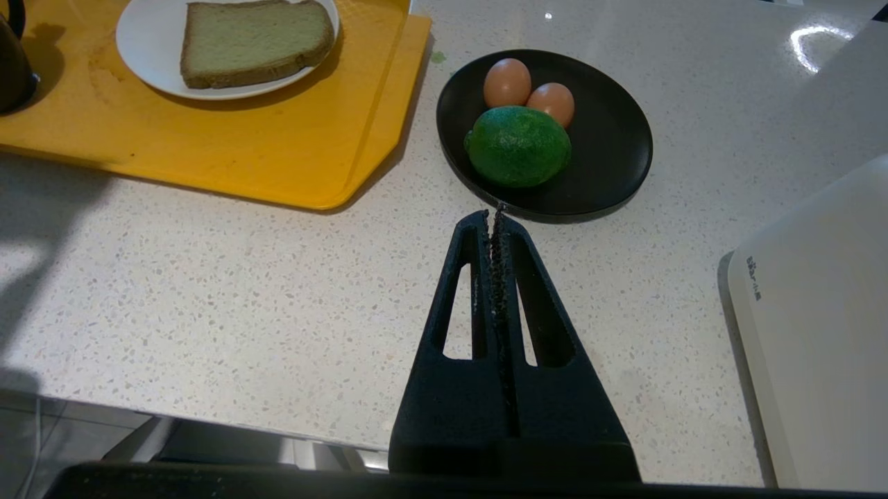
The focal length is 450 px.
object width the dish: 200 mm.
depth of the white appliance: 269 mm.
